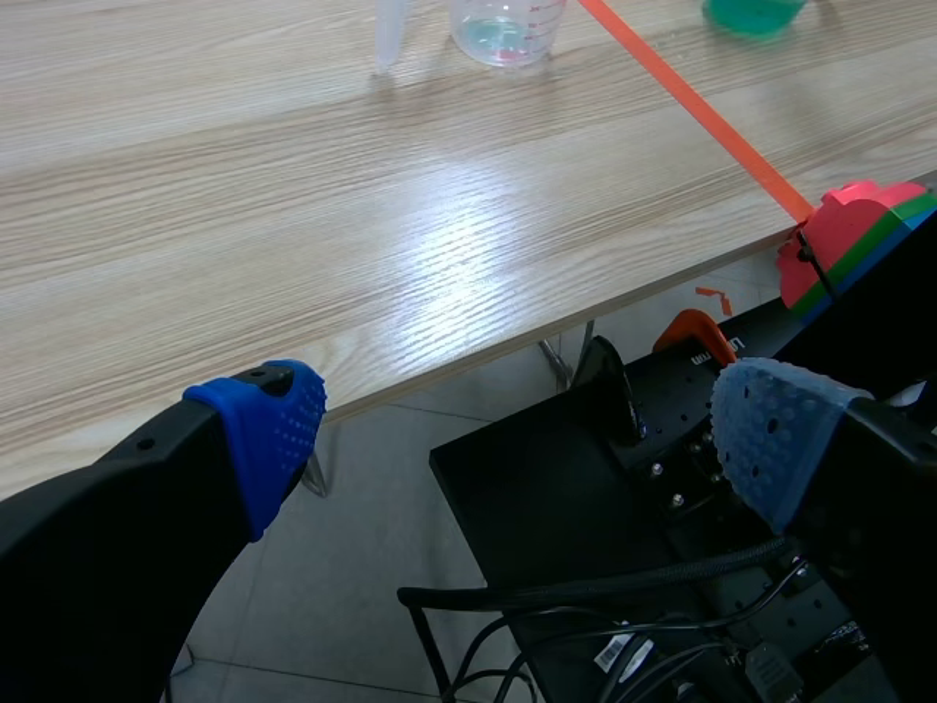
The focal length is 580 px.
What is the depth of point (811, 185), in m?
0.375
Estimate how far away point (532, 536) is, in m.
0.479
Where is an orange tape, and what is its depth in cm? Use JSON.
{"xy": [734, 142], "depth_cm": 38.7}
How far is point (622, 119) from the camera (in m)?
0.386
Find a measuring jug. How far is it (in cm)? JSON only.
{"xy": [502, 32], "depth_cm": 37.7}
